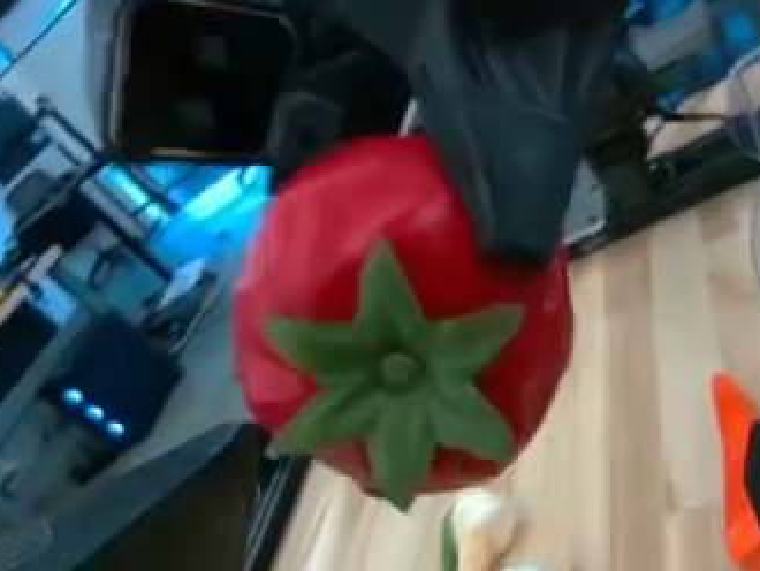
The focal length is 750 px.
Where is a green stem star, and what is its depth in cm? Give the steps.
Location: (392, 364)
Edge pixels: (271, 318), (510, 431)
Span in the image = sqrt((510 - 271)**2 + (431 - 318)**2) = 264 px
Actual span ~ 4.5 cm
Depth = focal length * actual span / span in the image = 750 * 4.5 / 264 = 12.8 cm
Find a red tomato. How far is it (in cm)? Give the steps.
Location: (367, 206)
Edge pixels: (264, 220), (528, 439)
Span in the image = sqrt((528 - 264)**2 + (439 - 220)**2) = 343 px
Actual span ~ 6.2 cm
Depth = focal length * actual span / span in the image = 750 * 6.2 / 343 = 13.6 cm
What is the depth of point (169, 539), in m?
0.080
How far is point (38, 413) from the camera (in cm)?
363.6
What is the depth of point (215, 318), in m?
4.195
